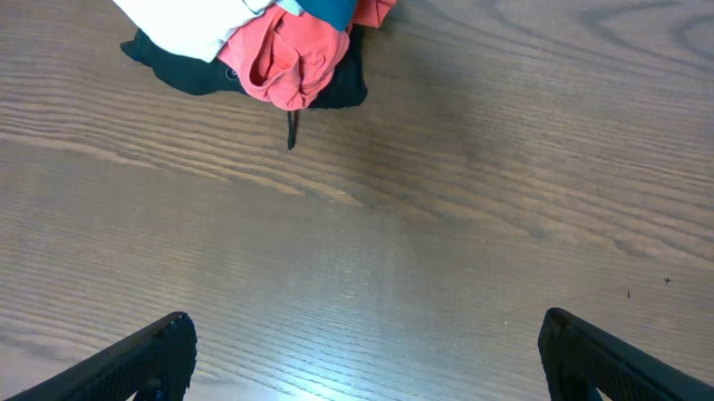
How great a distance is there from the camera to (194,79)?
1.142 feet

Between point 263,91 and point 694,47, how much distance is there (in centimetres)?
44.6

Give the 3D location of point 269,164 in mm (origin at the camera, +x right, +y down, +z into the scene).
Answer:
(-92, -38, 370)

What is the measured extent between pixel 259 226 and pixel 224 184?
5.8cm

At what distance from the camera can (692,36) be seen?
38.2 cm

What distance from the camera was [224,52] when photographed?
302 millimetres

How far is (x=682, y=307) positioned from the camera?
0.33 metres

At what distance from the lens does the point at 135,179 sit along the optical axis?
1.221ft

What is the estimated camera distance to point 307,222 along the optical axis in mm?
356

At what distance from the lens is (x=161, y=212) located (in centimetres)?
36.4

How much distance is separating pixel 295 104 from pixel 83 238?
0.846 ft

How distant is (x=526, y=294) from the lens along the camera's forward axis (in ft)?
1.09

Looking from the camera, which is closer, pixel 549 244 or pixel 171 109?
pixel 549 244

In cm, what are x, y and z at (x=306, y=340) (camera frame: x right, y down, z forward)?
(-4.9, 12.8, 33.2)

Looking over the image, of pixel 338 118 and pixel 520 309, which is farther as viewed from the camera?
pixel 338 118

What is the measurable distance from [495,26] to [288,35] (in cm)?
24.2

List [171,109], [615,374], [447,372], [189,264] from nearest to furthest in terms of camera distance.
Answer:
[615,374], [447,372], [189,264], [171,109]

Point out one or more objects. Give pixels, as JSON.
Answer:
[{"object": "teal shirt", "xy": [330, 9]}]
